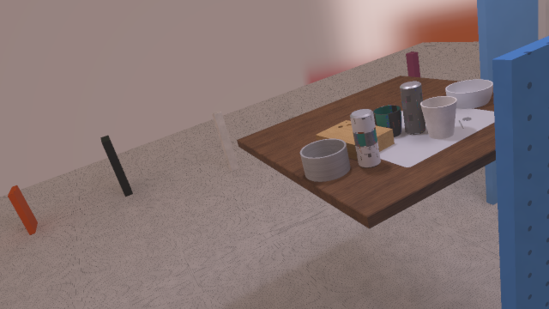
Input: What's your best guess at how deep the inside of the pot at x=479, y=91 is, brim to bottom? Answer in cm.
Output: 4.5 cm.
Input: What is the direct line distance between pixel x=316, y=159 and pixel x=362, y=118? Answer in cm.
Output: 13.9 cm.
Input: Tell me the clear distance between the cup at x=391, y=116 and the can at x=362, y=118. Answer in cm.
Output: 11.9 cm.
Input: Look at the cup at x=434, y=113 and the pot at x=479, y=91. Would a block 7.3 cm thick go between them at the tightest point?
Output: Yes.
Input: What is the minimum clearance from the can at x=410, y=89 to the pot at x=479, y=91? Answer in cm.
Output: 14.6 cm.
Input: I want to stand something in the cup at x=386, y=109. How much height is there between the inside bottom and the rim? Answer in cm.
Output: 6.5 cm.
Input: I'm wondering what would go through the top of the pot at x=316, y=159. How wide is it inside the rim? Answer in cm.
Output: 10.5 cm.
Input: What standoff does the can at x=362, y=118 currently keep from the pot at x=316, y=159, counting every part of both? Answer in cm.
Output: 2.1 cm.
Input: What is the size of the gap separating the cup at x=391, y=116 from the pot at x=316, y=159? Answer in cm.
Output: 14.7 cm.
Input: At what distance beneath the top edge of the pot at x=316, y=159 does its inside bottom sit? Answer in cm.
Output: 5.7 cm.
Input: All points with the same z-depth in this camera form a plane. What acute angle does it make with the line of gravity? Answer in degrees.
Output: 22°.
